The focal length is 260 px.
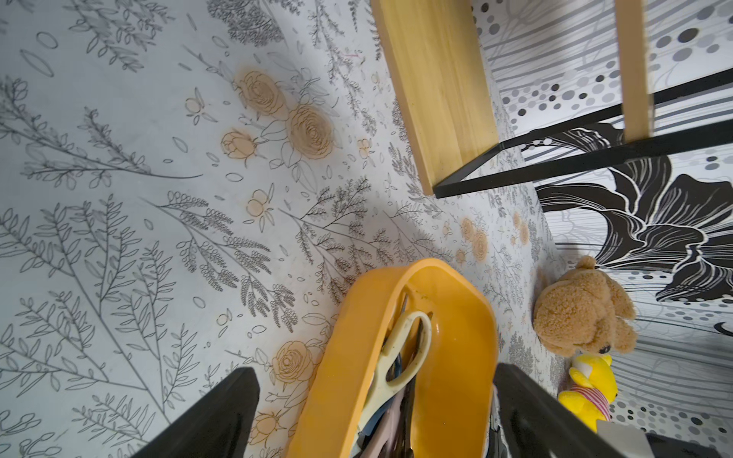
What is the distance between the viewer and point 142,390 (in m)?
0.13

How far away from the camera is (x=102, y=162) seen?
125 millimetres

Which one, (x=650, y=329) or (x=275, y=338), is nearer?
(x=275, y=338)

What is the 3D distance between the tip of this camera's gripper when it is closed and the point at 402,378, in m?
0.14

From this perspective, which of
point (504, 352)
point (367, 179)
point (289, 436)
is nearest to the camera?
point (289, 436)

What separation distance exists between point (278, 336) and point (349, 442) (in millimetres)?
77

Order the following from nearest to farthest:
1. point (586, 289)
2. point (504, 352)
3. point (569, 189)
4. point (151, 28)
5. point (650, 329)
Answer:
point (151, 28), point (504, 352), point (586, 289), point (569, 189), point (650, 329)

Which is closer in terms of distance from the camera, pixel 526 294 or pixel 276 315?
pixel 276 315

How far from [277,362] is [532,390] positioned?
0.509ft

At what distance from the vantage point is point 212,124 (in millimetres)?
156

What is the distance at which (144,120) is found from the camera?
5.34 inches

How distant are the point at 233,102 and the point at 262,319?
5.23 inches

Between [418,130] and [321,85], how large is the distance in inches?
4.32

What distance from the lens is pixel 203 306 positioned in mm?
150

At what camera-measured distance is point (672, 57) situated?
33.7 centimetres

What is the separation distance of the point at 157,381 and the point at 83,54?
155 millimetres

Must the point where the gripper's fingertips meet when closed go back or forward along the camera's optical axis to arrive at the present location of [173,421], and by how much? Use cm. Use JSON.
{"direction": "back", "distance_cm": 2.9}

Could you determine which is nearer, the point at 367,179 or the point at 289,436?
the point at 289,436

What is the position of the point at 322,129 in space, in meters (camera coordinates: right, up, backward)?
(-0.039, 0.075, -0.206)

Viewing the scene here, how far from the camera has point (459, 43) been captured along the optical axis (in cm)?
33.0

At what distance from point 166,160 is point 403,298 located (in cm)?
20.5

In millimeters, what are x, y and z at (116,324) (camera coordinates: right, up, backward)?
(-125, -43, -126)

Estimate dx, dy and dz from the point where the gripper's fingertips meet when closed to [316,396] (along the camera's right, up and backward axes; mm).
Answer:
(-36, -53, -77)

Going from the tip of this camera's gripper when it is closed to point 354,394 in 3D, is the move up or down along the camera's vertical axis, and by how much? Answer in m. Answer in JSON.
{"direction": "down", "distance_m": 0.035}

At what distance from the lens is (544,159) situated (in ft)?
1.65

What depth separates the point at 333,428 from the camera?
5.69 inches

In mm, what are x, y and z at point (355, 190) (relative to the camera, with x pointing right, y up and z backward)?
(-13, 33, -227)
